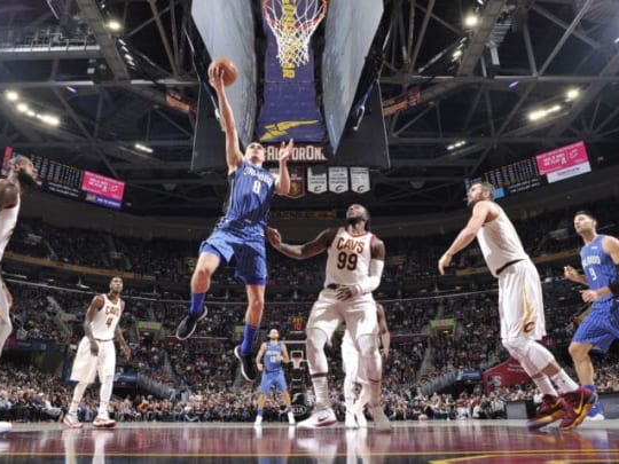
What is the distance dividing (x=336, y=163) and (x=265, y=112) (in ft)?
7.40

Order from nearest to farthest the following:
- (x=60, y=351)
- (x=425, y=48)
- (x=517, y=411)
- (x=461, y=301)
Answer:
(x=517, y=411) → (x=425, y=48) → (x=60, y=351) → (x=461, y=301)

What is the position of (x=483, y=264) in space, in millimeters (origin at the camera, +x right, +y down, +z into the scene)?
(11090, 2053, 33291)

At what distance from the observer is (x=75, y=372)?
820 cm

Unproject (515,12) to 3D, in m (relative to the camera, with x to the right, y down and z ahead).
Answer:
(6.08, -6.52, 15.45)

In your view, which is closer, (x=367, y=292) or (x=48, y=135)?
(x=367, y=292)

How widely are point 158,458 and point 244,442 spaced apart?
1.42 metres

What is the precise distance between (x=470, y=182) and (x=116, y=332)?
22395 millimetres

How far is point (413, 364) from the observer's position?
3015 centimetres

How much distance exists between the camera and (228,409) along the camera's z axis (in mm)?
21209

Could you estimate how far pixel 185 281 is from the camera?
3468 cm

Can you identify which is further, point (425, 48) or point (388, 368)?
point (388, 368)

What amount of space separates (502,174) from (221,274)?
19816 mm

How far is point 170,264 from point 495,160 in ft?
72.6

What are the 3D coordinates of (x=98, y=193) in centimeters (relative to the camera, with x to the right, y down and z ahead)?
(-1031, -190, 2459)

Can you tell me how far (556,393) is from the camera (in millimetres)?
5122

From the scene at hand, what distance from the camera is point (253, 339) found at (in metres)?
5.34

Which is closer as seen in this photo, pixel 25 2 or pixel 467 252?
pixel 25 2

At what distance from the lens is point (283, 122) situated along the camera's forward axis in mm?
13116

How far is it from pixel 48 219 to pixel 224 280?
1215 cm

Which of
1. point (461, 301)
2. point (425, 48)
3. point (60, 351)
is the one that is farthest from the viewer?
point (461, 301)

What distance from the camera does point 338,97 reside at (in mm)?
12562

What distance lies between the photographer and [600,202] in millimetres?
30892
